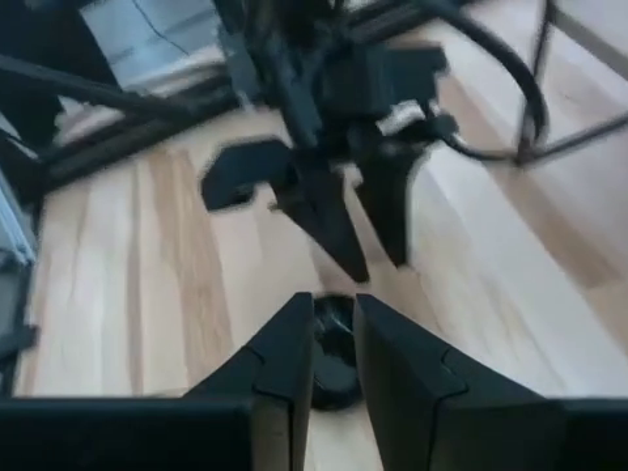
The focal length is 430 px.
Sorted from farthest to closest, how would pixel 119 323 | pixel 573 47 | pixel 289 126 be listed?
pixel 573 47, pixel 119 323, pixel 289 126

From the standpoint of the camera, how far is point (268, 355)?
0.07m

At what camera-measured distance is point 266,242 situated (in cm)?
41.4

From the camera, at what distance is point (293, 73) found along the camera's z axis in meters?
0.27

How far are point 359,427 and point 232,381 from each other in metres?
0.27

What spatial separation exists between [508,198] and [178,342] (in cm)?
31.4

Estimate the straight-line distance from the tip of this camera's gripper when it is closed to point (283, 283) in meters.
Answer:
0.28

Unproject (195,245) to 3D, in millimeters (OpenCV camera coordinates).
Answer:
(-123, 10, 437)

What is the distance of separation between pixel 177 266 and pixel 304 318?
1.198 feet

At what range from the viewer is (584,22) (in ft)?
0.82

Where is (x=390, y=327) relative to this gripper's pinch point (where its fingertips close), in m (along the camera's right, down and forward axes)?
(0.010, 0.000, -0.024)

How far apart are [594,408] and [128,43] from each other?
8.843ft

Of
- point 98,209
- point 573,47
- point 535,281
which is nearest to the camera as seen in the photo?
point 535,281

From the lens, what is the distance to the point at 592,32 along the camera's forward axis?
246 millimetres

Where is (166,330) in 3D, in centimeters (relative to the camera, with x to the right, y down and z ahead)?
(-13.7, 8.8, 38.9)

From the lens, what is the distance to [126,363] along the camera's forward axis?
0.38m

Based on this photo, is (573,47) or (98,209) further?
(98,209)

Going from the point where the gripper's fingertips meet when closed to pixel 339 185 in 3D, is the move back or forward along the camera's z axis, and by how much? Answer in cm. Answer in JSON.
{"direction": "forward", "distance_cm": 15.3}

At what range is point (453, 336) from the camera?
0.32 metres

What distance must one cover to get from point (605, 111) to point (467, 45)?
0.17 m

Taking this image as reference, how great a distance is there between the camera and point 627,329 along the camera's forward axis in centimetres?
29.2

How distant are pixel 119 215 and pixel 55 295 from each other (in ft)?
0.37

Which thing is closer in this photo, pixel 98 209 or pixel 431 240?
pixel 431 240

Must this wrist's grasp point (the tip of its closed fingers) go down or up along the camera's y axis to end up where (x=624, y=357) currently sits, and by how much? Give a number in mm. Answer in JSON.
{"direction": "down", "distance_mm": 60}

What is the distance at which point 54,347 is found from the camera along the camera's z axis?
0.41 meters

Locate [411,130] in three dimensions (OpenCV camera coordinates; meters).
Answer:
(0.065, -0.071, 0.290)

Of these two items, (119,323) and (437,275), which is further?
(119,323)
